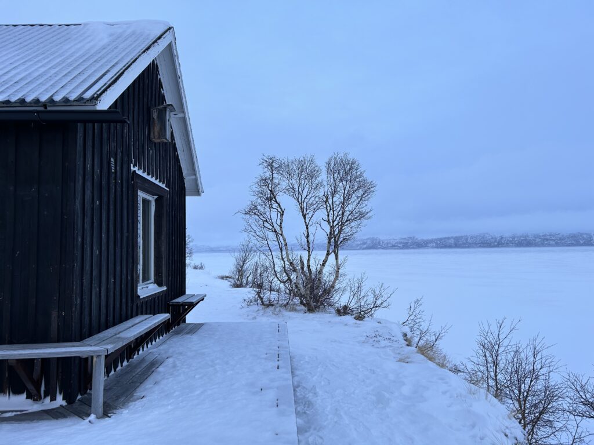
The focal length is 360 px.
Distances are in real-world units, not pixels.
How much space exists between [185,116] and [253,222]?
7.05 meters

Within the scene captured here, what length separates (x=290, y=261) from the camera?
1300 cm

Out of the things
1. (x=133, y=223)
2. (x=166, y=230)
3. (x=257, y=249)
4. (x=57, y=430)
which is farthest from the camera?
(x=257, y=249)

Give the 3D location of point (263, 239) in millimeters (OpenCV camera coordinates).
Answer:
(-1238, 635, 13516)

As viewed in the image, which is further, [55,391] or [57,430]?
[55,391]

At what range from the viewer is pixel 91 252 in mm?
3594

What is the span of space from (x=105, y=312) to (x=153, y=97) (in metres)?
3.27

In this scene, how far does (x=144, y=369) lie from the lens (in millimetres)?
4293

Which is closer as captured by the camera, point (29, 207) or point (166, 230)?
point (29, 207)

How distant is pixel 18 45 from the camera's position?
4.78 m

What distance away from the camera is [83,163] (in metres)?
3.46

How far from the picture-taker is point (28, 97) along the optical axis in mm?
3104

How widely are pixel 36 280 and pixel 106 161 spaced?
138 cm

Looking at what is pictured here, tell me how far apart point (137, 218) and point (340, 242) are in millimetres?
9241

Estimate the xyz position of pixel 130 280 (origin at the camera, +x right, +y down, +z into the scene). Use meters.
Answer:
(-2.10, 0.73, 4.58)

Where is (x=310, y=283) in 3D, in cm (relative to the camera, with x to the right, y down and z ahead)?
(45, 211, 1269)

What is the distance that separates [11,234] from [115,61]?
2071 mm

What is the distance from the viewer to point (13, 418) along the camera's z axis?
9.84ft

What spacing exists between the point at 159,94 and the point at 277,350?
4.36m

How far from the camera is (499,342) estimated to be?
1096 centimetres

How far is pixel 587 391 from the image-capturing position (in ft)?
31.5

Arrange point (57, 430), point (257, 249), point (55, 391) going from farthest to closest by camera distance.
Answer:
1. point (257, 249)
2. point (55, 391)
3. point (57, 430)

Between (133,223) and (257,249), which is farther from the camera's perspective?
(257,249)
